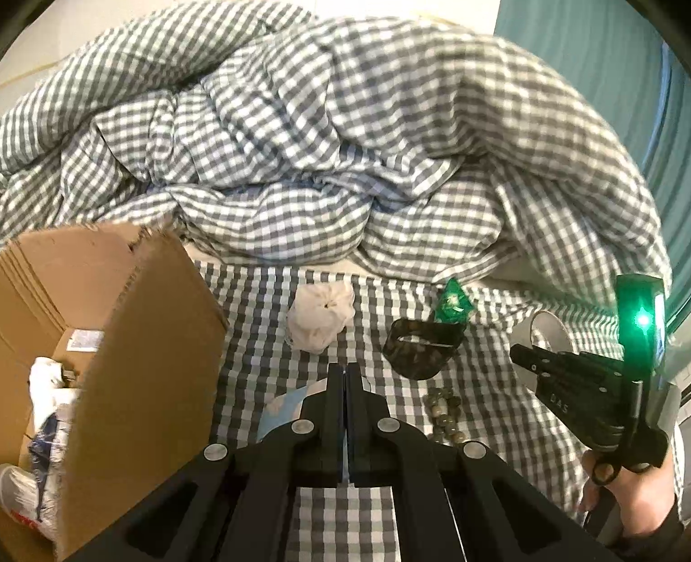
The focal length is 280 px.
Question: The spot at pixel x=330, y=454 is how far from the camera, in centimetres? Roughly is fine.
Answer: Roughly 7 centimetres.

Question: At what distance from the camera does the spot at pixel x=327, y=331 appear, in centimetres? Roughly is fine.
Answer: It's about 27 centimetres away.

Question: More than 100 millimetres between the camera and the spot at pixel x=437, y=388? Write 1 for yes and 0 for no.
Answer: 1

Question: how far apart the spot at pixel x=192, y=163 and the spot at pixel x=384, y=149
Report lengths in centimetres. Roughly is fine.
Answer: It comes to 24 centimetres.

